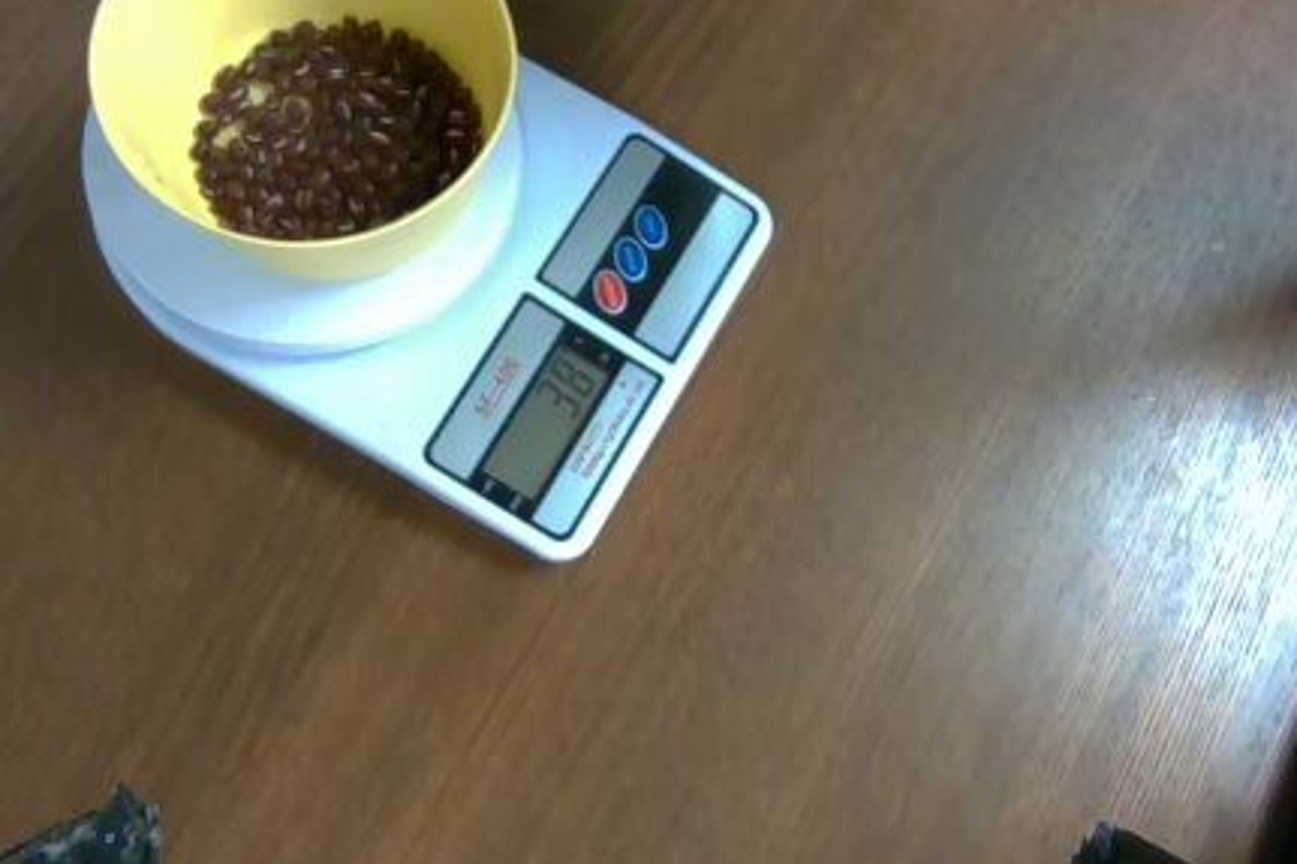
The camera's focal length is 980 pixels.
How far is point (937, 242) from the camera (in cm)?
37.4
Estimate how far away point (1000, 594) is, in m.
0.35
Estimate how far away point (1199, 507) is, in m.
0.36
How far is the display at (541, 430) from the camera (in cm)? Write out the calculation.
Physical size ≈ 5.2 cm
Edges: (506, 486), (587, 359)
Size in the image = √((587 - 506)² + (486 - 359)²) = 151 px
Depth = focal length · physical size / size in the image = 980 · 5.2 / 151 = 33.7 cm
